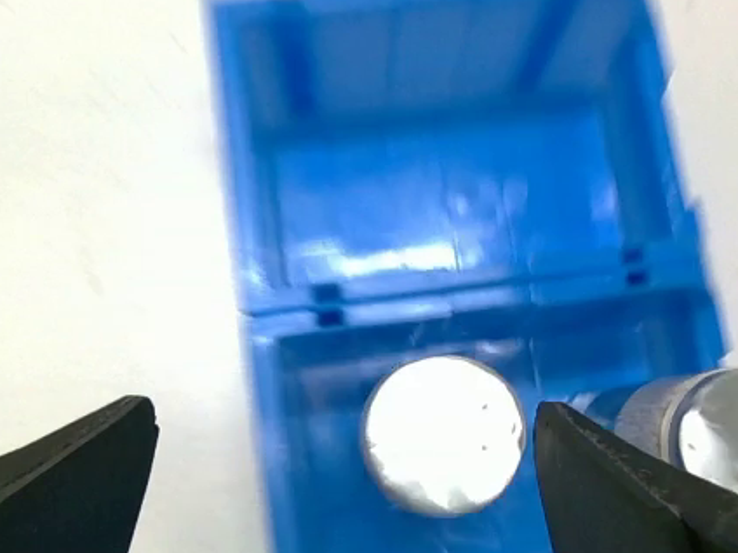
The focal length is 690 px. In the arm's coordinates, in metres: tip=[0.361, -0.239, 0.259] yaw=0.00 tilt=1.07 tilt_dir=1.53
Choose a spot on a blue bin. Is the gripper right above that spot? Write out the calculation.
Blue bin: at (453, 179)
Where the gripper would land: (330, 444)
Offset right in the picture ≈ 0.074 m
Offset up in the picture ≈ 0.159 m
Picture right, in the arm's axes = (cos(yaw), sin(yaw)) = (cos(0.00), sin(0.00)) = (1.000, 0.000)
Picture up, in the arm's axes = (-sin(yaw), cos(yaw)) = (0.000, 1.000)
Move = offset right * picture right + offset up * picture up = 0.074 * (1.000, 0.000) + 0.159 * (0.000, 1.000) = (0.074, 0.159) m
New position = tip + move = (0.361, -0.239) + (0.074, 0.159) = (0.435, -0.080) m
Length of the move = sqrt(0.074^2 + 0.159^2) = 0.175 m
Lined up (within 0.02 m)? 0.175 >= 0.02, so no
